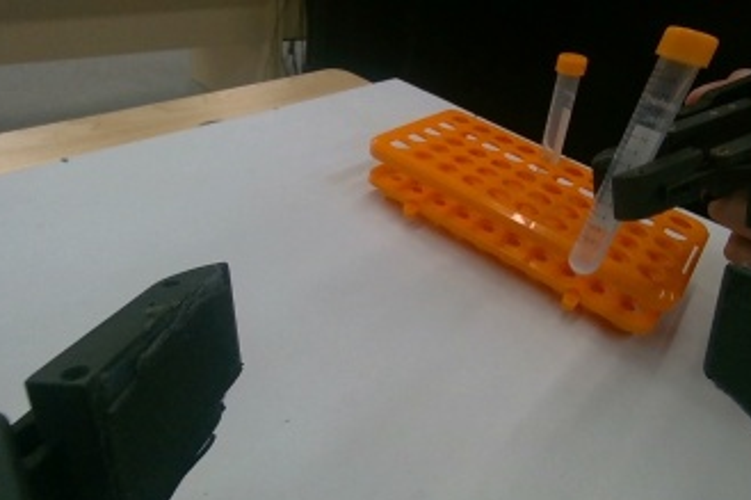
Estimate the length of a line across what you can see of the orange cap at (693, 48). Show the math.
Real size ~ 2.0 cm
Edge pixels: (662, 38), (712, 55)
Size in pixels = sqrt((712 - 662)**2 + (55 - 38)**2) = 53 px
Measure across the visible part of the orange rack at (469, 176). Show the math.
Real size ~ 24.0 cm
Edge pixels: (372, 142), (684, 288)
Size in pixels = sqrt((684 - 372)**2 + (288 - 142)**2) = 344 px
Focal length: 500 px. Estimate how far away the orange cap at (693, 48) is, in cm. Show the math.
Depth = focal length * real size / size in pixels = 500 * 2.0 / 53 = 18.9 cm
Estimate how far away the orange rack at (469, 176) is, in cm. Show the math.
Depth = focal length * real size / size in pixels = 500 * 24.0 / 344 = 34.9 cm
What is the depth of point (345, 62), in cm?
141.4
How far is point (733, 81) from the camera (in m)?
0.26
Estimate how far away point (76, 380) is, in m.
0.06
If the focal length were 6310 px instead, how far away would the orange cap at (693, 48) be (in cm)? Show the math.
Depth = focal length * real size / size in pixels = 6310 * 2.0 / 53 = 238.1 cm
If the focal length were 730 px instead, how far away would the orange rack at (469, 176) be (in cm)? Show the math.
Depth = focal length * real size / size in pixels = 730 * 24.0 / 344 = 50.9 cm
